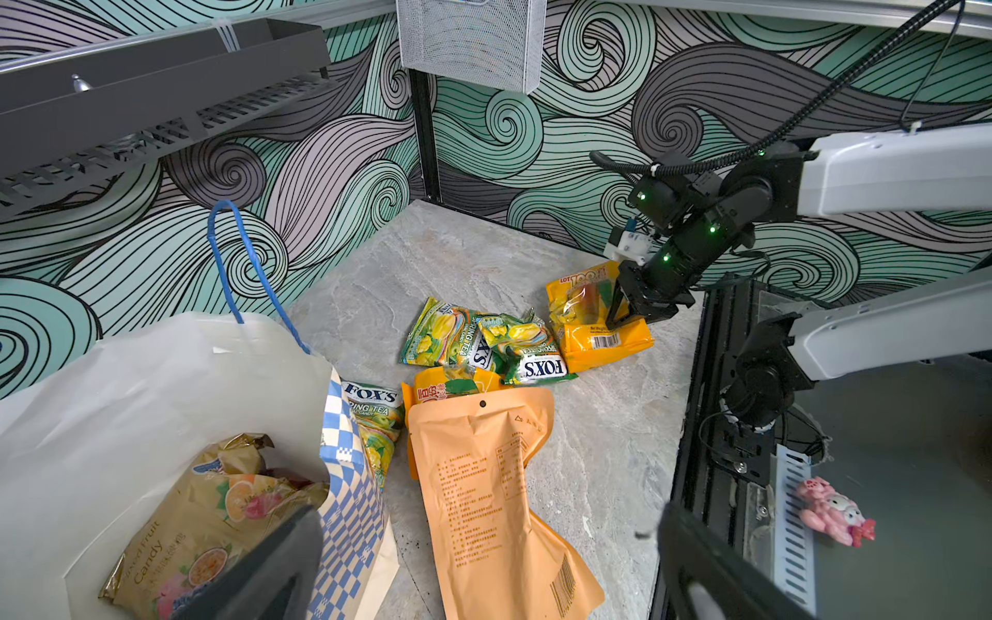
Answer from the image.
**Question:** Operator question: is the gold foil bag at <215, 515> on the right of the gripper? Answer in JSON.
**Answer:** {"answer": false}

